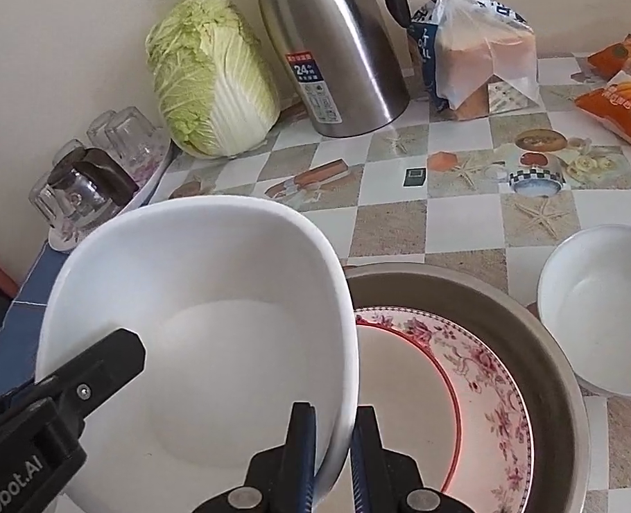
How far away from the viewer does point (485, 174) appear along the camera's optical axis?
1.179 ft

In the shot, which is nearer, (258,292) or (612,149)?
(258,292)

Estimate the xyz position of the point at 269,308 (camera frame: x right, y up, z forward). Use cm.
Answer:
(-1.9, -2.1, 17.3)

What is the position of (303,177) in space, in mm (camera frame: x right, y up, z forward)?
(-13, 85, 455)

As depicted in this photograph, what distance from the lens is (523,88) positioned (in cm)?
37.0

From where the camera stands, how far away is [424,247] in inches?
13.33

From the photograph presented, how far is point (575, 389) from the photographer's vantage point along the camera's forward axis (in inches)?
6.77

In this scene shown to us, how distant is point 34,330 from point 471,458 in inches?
22.58

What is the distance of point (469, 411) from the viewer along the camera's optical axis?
0.692 feet

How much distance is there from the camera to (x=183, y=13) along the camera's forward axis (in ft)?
1.328

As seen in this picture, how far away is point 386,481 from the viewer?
0.259 feet

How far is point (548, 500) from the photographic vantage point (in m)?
0.148

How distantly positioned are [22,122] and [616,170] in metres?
1.015

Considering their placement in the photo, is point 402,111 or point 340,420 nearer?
point 340,420

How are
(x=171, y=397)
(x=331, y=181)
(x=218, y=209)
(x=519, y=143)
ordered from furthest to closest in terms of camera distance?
1. (x=331, y=181)
2. (x=519, y=143)
3. (x=171, y=397)
4. (x=218, y=209)

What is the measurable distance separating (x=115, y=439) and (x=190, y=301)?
65 millimetres

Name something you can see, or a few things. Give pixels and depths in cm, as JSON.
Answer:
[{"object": "floral-rimmed plate", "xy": [464, 405], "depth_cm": 21.3}, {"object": "large white square bowl", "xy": [207, 328], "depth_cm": 17.5}, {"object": "wide metal basin", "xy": [547, 342], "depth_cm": 19.2}, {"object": "small white bowl", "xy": [624, 308], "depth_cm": 21.8}]

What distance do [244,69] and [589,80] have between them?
40.0 centimetres
